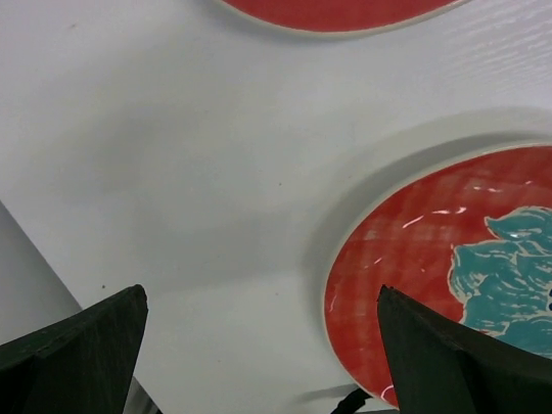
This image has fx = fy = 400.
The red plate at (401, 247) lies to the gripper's right.
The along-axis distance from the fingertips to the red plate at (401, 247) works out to 72 millimetres.
